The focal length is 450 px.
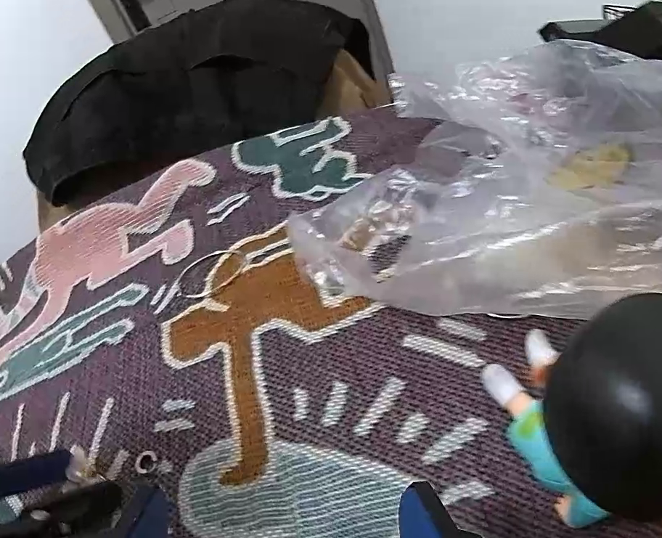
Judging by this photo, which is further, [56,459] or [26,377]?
[26,377]

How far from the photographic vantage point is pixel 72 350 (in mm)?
291

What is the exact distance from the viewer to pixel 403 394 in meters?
0.196

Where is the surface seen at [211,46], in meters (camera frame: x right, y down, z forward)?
(-0.143, -0.304, 0.528)

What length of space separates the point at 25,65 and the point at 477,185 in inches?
66.16

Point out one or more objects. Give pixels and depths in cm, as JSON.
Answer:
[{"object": "doll", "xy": [628, 414], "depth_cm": 9.0}]

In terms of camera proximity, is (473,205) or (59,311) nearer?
(473,205)

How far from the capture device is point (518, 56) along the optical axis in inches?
10.25

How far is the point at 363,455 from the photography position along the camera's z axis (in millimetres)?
177

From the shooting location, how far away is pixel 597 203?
15.4 centimetres

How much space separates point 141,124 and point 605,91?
0.547 meters

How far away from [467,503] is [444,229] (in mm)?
109

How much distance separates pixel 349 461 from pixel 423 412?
3.9cm

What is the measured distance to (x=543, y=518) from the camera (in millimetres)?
138

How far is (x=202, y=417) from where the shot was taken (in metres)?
0.214

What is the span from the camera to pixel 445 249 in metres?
0.171

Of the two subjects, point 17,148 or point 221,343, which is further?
point 17,148

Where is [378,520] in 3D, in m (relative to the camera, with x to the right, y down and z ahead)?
(0.021, 0.096, 0.153)
